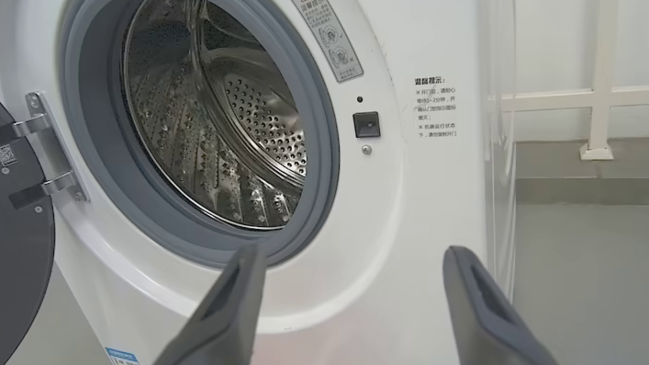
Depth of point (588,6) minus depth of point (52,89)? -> 41.0 centimeters behind.
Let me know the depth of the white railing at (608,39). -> Somewhere near 93.0 centimeters.
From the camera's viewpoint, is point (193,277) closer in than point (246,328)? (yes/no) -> no
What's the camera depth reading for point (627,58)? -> Estimated at 95.9 centimeters.
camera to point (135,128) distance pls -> Point (135,128) sits about 61.0 centimeters away.
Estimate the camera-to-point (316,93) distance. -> Roughly 39.6 centimeters.
